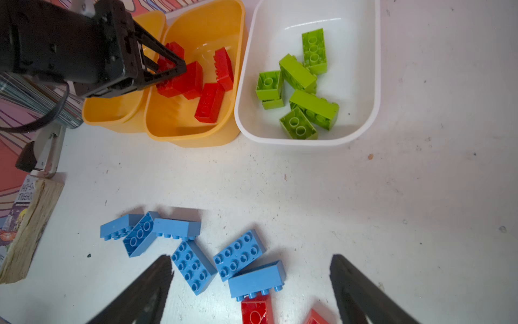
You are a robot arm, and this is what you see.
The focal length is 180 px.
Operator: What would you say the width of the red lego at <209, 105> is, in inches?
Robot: 1.5
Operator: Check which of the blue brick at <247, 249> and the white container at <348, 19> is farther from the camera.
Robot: white container
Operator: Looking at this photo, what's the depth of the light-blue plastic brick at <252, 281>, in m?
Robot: 0.210
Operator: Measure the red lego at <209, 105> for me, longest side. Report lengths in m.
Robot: 0.067
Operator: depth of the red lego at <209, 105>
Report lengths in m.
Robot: 0.311
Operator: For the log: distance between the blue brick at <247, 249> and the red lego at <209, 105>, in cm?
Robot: 22.0
